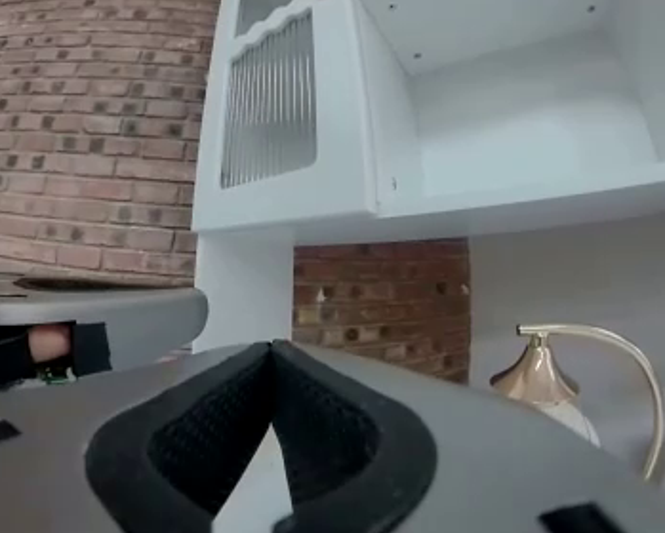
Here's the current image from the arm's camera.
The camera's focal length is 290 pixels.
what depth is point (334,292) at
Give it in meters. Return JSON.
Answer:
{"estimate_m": 0.783}
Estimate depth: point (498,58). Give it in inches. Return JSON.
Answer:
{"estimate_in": 16.2}
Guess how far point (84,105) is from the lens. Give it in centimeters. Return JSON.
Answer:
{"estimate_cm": 50.9}
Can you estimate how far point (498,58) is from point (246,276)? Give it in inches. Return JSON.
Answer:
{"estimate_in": 24.0}
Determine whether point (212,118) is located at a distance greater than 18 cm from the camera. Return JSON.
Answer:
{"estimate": true}
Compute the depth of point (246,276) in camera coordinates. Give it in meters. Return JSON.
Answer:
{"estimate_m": 0.513}
